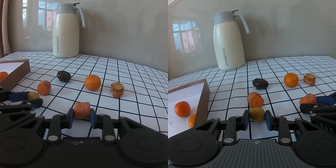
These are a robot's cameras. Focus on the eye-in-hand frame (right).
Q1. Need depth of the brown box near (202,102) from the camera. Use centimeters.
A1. 18.0

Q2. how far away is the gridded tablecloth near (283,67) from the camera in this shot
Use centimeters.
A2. 37.3

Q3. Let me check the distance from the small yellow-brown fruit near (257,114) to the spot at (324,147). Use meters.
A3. 0.106

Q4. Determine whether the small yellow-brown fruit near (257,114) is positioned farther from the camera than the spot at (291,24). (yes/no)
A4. No.

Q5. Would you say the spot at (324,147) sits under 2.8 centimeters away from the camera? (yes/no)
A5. No.

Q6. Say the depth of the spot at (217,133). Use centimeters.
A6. 8.0

